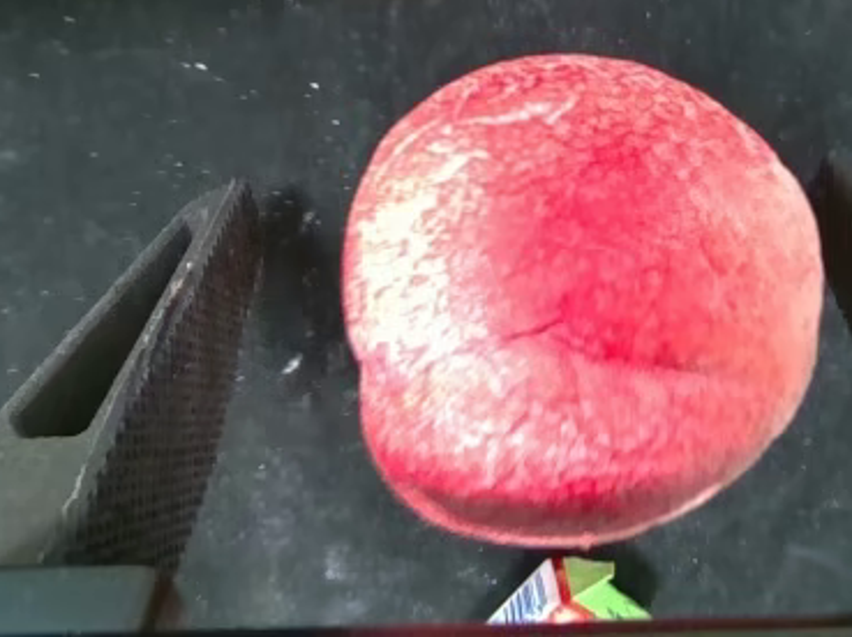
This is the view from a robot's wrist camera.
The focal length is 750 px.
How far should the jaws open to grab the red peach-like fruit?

5.7 cm

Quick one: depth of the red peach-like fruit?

7.7 cm

